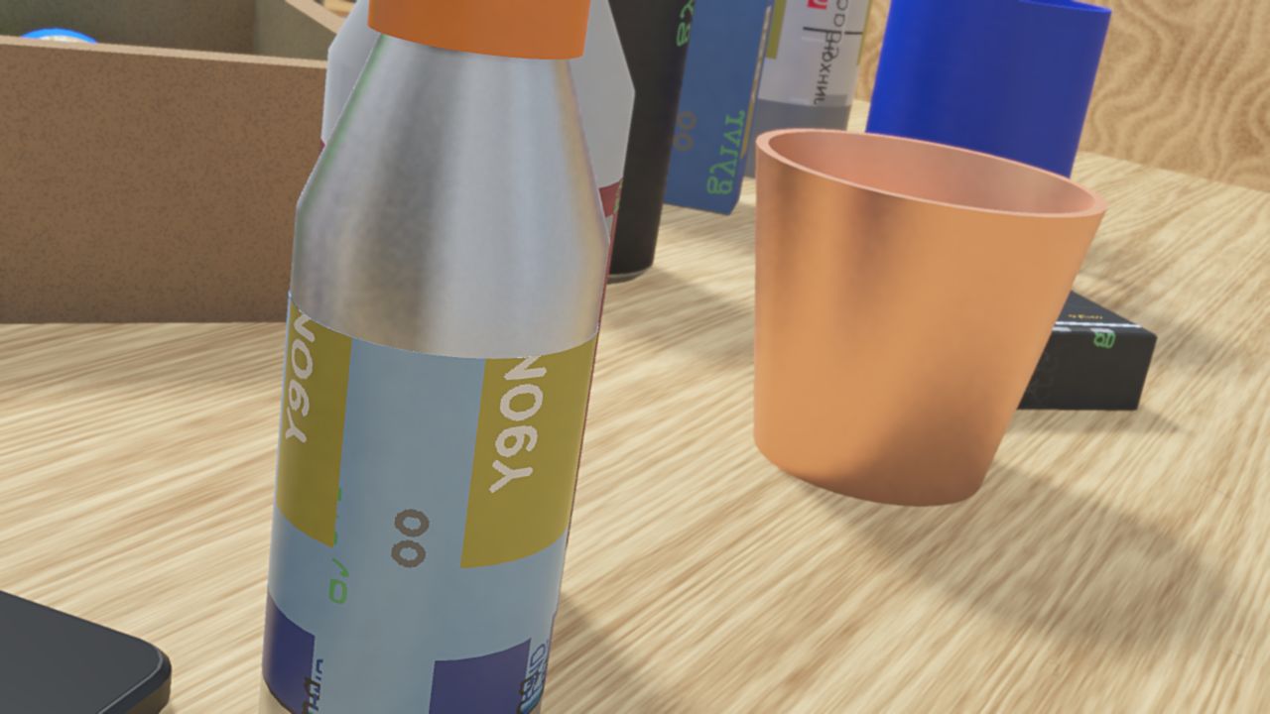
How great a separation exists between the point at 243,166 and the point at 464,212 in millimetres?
233

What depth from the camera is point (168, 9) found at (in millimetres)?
556

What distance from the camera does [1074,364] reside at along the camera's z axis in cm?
44.8

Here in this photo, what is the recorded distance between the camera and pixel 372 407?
0.639ft

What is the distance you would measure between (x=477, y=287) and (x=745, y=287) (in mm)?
351

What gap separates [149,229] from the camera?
0.396 meters

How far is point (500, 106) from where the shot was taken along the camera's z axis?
189 mm

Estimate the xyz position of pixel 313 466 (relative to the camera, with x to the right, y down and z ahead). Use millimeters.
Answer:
(-45, 15, 202)

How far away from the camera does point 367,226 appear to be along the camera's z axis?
18.9cm

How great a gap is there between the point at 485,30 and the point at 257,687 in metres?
0.125

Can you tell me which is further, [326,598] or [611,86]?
[611,86]

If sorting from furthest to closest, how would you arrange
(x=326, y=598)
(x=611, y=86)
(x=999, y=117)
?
1. (x=999, y=117)
2. (x=611, y=86)
3. (x=326, y=598)

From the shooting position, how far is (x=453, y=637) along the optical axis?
0.679ft

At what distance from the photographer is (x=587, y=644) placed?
0.277 metres

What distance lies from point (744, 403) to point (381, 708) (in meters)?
0.222

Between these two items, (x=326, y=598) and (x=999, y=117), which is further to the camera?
(x=999, y=117)

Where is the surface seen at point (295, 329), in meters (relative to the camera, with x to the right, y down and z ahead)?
(-0.048, -0.004, 0.202)

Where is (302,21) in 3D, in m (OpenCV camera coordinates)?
(-0.117, -0.118, 0.506)

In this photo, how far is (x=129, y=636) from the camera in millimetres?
241

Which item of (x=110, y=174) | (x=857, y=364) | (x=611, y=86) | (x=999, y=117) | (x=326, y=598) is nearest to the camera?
(x=326, y=598)

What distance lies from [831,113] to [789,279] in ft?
1.305

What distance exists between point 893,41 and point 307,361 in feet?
1.344

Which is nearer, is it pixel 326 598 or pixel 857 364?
pixel 326 598
